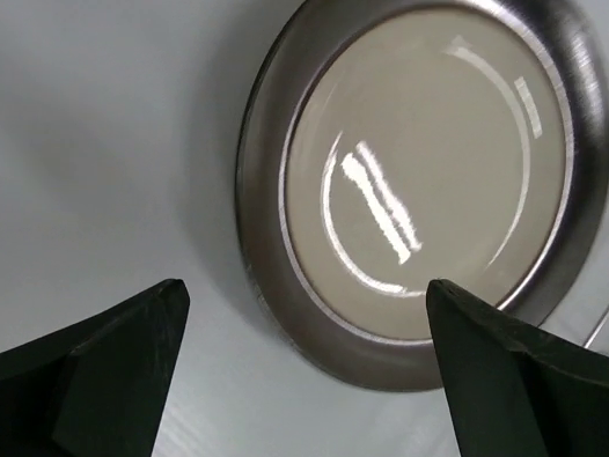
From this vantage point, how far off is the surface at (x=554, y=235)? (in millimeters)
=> 289mm.
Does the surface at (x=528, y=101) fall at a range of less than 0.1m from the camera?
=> nope
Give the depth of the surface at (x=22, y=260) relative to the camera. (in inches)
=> The surface at (x=22, y=260) sits about 7.6in away.
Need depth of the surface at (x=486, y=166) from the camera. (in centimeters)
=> It's about 26.1cm away.
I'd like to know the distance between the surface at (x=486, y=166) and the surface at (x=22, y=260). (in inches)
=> Just about 9.5in.
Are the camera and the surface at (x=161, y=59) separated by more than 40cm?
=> nope
